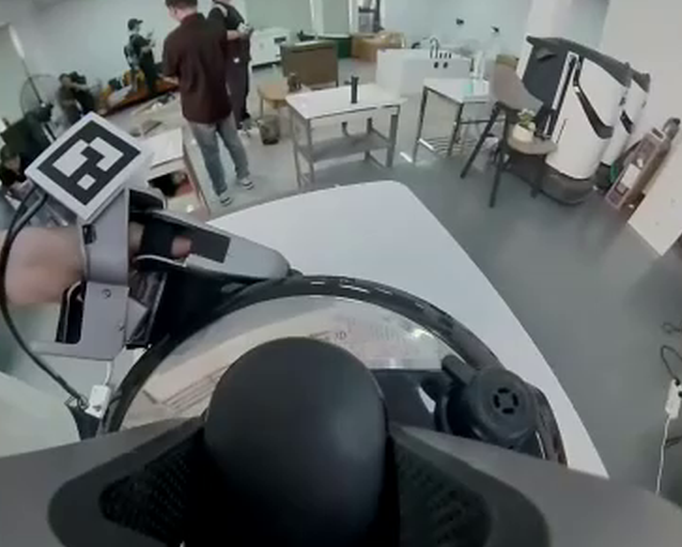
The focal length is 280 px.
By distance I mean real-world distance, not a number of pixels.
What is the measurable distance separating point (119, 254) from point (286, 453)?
0.147 metres

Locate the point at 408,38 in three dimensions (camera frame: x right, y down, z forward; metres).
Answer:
(1.850, -5.794, 5.975)

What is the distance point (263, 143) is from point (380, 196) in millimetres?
2633

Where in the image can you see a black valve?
(504, 410)

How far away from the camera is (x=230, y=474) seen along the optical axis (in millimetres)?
74

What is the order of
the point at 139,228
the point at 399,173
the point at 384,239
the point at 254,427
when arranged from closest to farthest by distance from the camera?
the point at 254,427, the point at 139,228, the point at 384,239, the point at 399,173

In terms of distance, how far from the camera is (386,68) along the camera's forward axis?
4119 millimetres

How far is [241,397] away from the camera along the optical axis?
0.080m

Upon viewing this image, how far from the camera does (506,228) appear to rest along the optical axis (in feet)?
5.784

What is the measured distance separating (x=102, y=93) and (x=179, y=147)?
5.400 meters

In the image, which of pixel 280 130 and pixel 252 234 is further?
pixel 280 130

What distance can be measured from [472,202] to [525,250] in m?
0.493

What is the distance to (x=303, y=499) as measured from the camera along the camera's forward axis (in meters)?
0.073

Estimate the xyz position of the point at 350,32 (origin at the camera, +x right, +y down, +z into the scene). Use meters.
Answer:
(0.409, -5.766, 5.748)

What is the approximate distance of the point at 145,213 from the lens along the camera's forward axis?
0.523ft

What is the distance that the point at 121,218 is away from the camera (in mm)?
138

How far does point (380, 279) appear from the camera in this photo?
18.67 inches

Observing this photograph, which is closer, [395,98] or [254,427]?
[254,427]
